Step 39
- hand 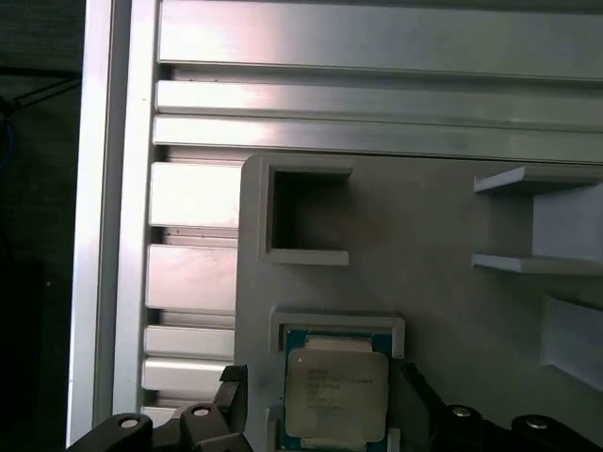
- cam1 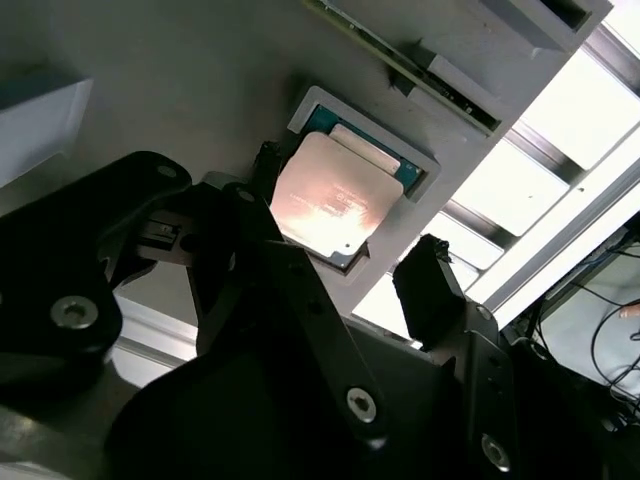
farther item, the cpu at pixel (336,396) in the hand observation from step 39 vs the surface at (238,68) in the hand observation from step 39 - The surface at (238,68) in the hand observation from step 39
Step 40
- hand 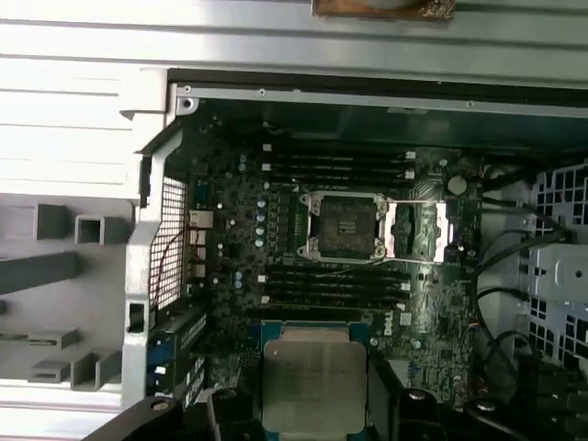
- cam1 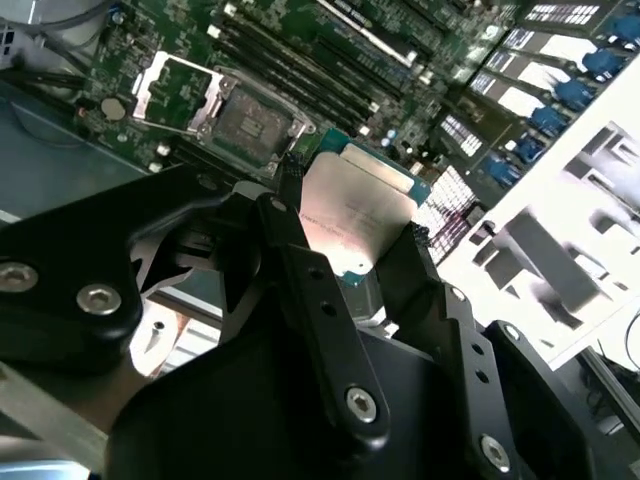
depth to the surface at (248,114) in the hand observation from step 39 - 18.2cm
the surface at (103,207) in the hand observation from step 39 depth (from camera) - 18.2cm
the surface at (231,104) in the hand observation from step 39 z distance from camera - 18.1cm
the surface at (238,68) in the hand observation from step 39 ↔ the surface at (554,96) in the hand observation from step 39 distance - 15.2cm
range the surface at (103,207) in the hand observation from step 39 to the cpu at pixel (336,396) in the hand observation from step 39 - 14.0cm
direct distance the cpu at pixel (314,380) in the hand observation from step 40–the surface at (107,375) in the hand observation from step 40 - 32.5cm
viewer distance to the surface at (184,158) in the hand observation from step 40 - 30.0cm
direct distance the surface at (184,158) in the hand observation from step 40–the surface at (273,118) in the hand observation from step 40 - 8.1cm
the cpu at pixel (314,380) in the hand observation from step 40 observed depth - 14.9cm
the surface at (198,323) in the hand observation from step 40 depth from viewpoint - 35.1cm
